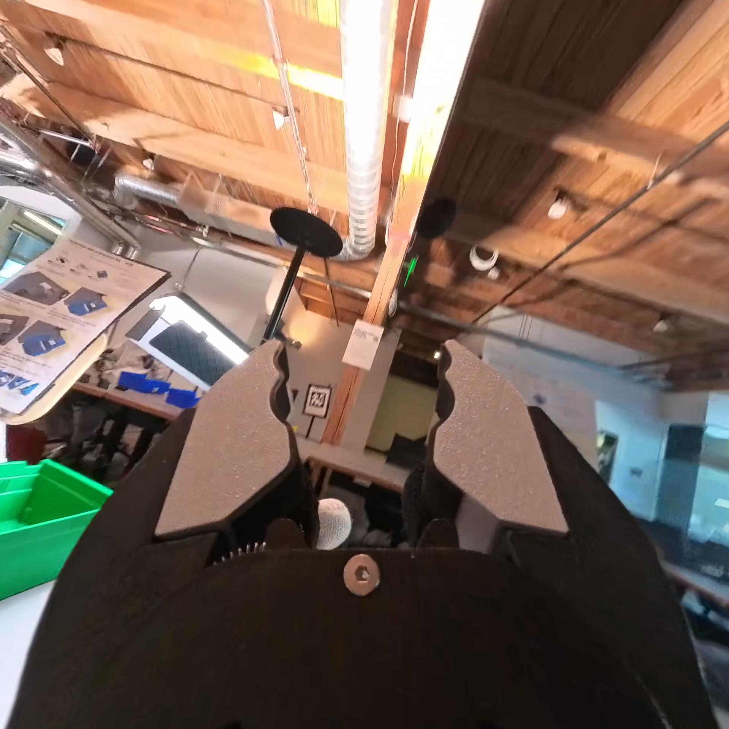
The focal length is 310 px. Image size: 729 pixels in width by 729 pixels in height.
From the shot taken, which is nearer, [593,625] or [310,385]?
[593,625]

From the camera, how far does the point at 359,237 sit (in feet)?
9.60

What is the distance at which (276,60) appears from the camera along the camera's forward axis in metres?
1.81

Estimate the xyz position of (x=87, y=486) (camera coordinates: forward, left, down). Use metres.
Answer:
(0.535, 0.483, 0.214)

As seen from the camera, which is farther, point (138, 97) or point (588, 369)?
point (588, 369)

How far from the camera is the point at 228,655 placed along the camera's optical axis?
4.1 centimetres

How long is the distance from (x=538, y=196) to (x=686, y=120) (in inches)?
38.65

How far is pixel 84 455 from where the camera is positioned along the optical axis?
85.97 inches

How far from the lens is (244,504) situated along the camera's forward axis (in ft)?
0.21

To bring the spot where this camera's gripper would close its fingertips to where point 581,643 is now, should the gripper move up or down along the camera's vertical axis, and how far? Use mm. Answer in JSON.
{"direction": "down", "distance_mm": 48}

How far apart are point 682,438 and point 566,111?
5086 mm

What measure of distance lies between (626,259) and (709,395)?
2880 mm

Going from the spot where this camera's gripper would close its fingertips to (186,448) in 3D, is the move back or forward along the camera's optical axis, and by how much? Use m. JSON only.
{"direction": "back", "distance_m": 0.067}

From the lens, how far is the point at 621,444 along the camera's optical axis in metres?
4.78

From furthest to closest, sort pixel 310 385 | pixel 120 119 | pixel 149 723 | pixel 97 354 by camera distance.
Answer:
pixel 120 119, pixel 310 385, pixel 97 354, pixel 149 723

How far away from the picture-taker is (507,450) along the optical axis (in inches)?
2.98

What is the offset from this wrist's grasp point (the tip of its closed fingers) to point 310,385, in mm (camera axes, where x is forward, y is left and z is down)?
(2903, 538, 223)

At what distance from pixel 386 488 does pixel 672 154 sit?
282.9 cm

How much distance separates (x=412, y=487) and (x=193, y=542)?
0.16 metres

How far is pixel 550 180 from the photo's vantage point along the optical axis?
103.15 inches

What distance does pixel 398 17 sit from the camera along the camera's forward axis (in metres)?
1.87

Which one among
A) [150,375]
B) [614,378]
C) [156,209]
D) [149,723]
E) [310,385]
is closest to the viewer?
[149,723]

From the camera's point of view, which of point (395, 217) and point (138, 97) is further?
point (138, 97)

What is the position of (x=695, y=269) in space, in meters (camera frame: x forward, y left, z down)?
(3.032, -3.277, -0.943)

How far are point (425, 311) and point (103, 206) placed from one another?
503.9cm

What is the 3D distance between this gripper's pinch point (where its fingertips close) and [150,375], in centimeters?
286.5

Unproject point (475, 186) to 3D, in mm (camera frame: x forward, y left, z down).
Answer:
(2930, -1060, -1708)
